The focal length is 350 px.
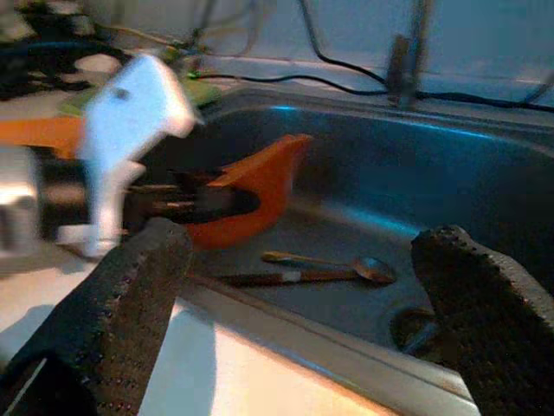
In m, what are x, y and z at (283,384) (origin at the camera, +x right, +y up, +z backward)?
(0.004, -0.085, -0.161)

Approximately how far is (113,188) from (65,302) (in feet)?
0.339

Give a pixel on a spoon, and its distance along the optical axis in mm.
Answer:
(373,269), 488 mm

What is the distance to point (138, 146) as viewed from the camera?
0.145 meters

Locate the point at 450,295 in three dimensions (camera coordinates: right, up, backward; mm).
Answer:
(44, -23, -86)

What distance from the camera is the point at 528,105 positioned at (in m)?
0.469

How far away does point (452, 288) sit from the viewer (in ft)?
0.278

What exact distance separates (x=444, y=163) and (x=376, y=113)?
116 mm

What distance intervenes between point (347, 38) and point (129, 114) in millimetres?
473

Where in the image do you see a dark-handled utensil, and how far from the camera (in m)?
[260,280], 0.468 m

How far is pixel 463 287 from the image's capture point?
3.17 inches

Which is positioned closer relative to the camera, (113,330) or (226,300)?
(113,330)

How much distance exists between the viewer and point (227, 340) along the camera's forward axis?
0.598 feet

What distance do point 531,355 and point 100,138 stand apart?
0.558 ft

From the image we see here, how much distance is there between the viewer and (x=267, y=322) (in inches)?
7.51

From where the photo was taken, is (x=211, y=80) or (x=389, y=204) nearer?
(x=389, y=204)

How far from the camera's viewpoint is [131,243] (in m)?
0.080

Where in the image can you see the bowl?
(260, 178)

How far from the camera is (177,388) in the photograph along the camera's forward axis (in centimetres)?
16.2

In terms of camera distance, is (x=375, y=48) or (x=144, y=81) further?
(x=375, y=48)
